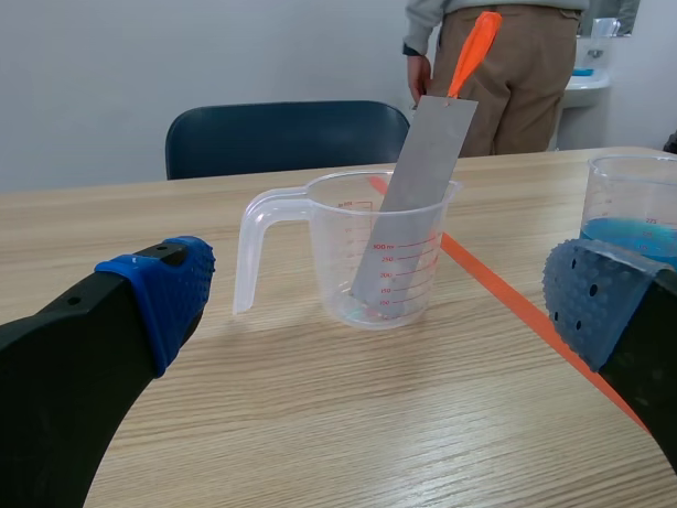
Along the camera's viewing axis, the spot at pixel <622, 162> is 35.4 cm out.
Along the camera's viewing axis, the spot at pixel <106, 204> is 50.8 cm out.
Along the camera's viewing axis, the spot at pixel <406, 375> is 24.3 cm out.
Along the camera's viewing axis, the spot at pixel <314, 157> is 77.8 cm out.
